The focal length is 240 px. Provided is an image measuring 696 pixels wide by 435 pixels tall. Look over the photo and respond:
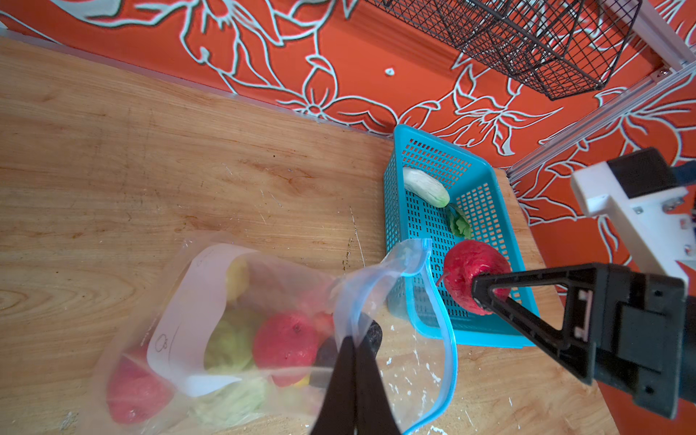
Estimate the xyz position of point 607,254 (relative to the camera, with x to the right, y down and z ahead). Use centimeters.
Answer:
(63.8, 10.7, 61.3)

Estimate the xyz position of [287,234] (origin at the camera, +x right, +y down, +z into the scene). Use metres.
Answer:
(-0.107, 0.038, 0.395)

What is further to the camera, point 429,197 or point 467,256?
point 429,197

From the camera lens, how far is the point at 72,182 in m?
0.306

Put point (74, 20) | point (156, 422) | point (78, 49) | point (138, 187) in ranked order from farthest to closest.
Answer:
point (78, 49), point (74, 20), point (138, 187), point (156, 422)

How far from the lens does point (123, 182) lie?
12.95 inches

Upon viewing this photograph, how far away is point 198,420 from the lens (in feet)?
0.847

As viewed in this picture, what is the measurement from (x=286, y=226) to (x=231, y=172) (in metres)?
0.124

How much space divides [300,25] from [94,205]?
38.2 centimetres

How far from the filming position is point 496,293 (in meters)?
0.203

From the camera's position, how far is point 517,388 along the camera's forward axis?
451 mm

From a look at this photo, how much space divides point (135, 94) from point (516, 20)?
650 millimetres

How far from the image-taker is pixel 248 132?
44.7 cm

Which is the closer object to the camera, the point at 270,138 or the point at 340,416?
the point at 340,416

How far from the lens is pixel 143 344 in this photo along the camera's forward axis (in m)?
0.268

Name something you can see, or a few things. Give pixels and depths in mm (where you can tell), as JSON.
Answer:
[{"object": "white label", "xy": [181, 309]}, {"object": "white toy radish", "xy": [426, 186], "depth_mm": 524}]

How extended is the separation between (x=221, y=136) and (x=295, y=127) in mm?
140

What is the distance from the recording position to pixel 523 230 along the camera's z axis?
2.265ft
